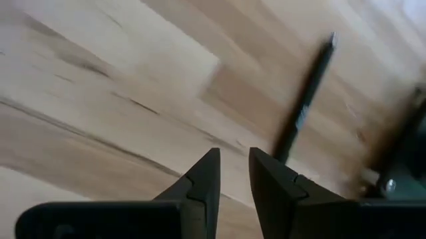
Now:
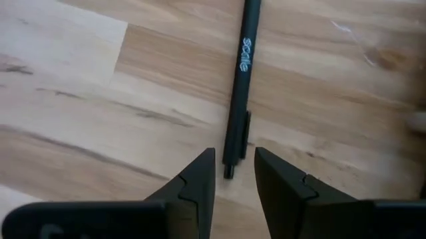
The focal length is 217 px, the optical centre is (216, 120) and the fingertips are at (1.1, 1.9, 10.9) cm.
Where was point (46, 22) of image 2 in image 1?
[140, 30]
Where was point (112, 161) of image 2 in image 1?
[175, 174]
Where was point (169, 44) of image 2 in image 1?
[247, 88]
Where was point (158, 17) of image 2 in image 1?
[244, 62]
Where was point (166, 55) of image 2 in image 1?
[242, 96]
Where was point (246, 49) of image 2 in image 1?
[303, 113]
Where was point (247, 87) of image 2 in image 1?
[294, 138]
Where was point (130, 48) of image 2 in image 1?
[217, 83]
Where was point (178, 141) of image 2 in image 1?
[236, 166]
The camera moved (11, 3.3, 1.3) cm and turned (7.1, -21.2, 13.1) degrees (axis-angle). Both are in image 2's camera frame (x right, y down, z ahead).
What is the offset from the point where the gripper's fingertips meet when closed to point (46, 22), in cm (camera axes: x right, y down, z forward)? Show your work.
In image 1: (140, 30)
Lens distortion: small
Corrected for the turn = (140, 30) rotated by (-7.1, 21.2, -13.1) degrees = (210, 74)
Parallax in x = 210 - 46 = 164 px
Pixels from centre = 210 - 216 = -6 px
Depth = (focal length × move right - pixels from centre × move ahead) / parallax = (217 × 11 - (-6) × 1.3) / 164 = (2387 - (-7.8)) / 164 = 2394.8 / 164 = 14.6 cm
Right of the camera ≈ -11.7 cm
Down from the camera ≈ -6.7 cm
Offset = (right, down, depth) - fingertips = (-11.7, -6.7, 14.6) - (1.1, 1.9, 10.9) = (-12.8, -8.6, 3.7) cm
Between the fingers? no
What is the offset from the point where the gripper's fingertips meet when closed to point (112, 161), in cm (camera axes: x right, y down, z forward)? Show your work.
In image 1: (175, 174)
Lens distortion: small
Corrected for the turn = (175, 174) rotated by (-7.1, 21.2, -13.1) degrees = (273, 203)
Parallax in x = 273 - 112 = 161 px
Pixels from centre = 273 - 216 = 57 px
Depth = (focal length × move right - pixels from centre × move ahead) / parallax = (217 × 11 - 57 × 1.3) / 161 = (2387 - 74.1) / 161 = 2312.9 / 161 = 14.4 cm
Right of the camera = (x - centre x) × depth / focal length = (112 - 216) × 14.4 / 217 = -6.9 cm
Down from the camera = (y - centre y) × depth / focal length = (161 - 120) × 14.4 / 217 = 2.7 cm
Offset = (right, down, depth) - fingertips = (-6.9, 2.7, 14.4) - (1.1, 1.9, 10.9) = (-8.0, 0.8, 3.5) cm
Between the fingers? no
